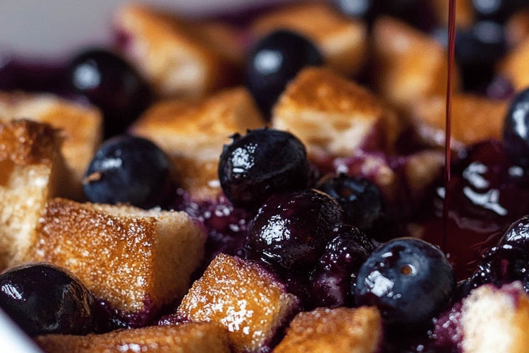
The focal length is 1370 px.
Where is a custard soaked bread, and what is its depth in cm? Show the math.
Position in the image: (122, 253)
Edges: (34, 230), (192, 271)
Size in the image = √((192 - 34)² + (271 - 230)²) = 163 px
True size ≈ 2.7 cm
Depth = focal length · true size / size in the image = 1370 · 2.7 / 163 = 22.7 cm
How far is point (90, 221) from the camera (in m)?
0.231
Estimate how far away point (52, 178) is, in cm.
24.3
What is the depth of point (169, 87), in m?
0.296
